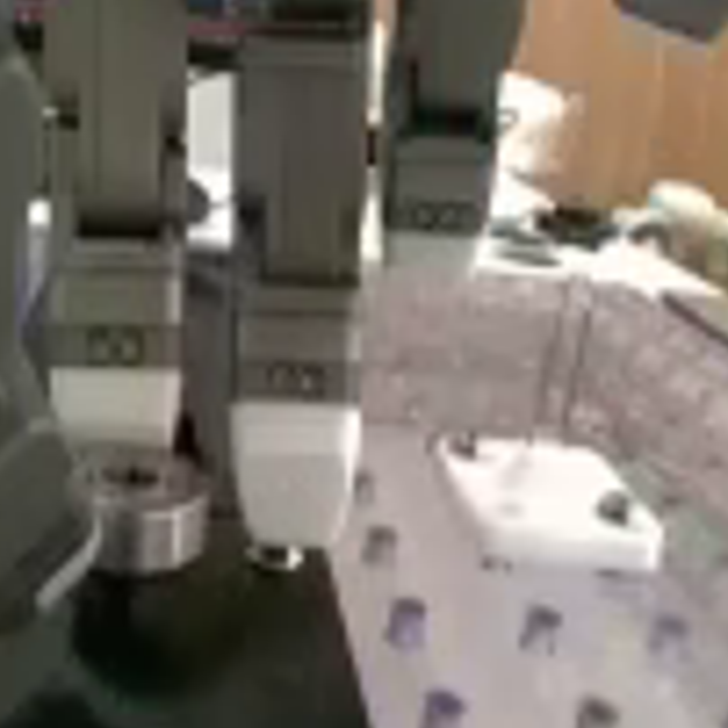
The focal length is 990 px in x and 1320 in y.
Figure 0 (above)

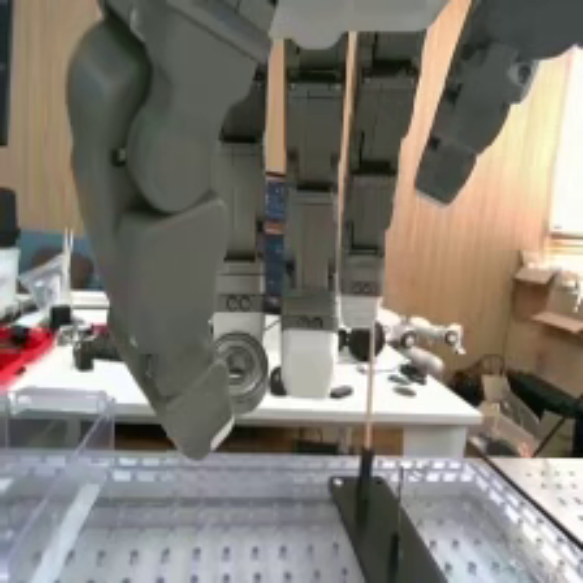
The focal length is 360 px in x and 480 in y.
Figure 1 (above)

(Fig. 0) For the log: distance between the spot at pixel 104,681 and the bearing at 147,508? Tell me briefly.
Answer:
Estimated: 19 mm.
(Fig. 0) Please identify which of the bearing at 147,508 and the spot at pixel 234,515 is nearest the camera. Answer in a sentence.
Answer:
The closer one is the bearing at 147,508.
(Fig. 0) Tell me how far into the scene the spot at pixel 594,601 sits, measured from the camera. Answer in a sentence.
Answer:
I'd say 190 mm.
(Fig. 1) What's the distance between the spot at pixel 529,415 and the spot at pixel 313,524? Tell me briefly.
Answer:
About 2429 mm apart.
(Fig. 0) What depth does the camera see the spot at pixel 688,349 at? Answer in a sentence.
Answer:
The spot at pixel 688,349 sits about 367 mm away.
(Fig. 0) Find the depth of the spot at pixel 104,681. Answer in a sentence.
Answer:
The camera is 129 mm from the spot at pixel 104,681.
